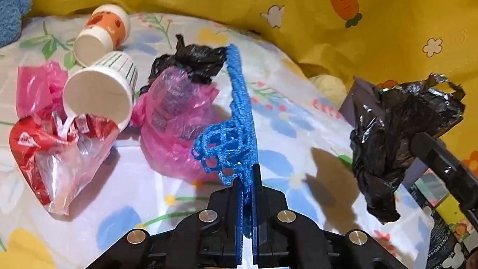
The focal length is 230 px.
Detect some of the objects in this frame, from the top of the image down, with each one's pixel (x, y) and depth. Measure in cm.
- orange and white cup: [108, 26], 24.7 cm
- white paper cup: [105, 88], 16.4 cm
- pink plastic bag: [175, 109], 16.7 cm

